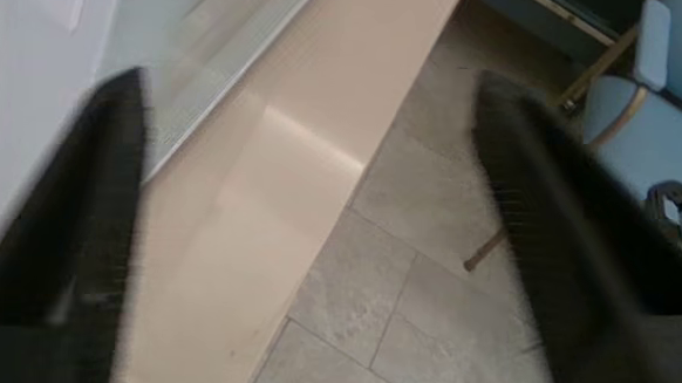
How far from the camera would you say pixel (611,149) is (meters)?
1.502

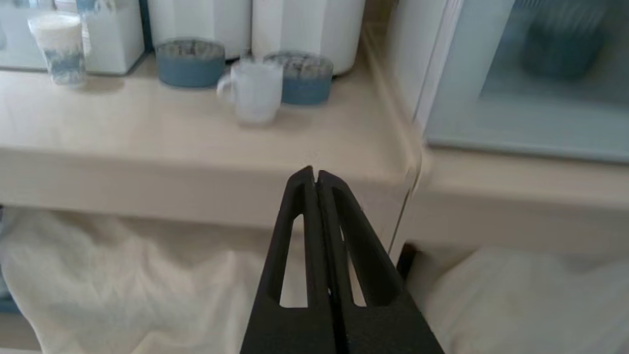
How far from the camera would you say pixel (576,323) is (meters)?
0.810

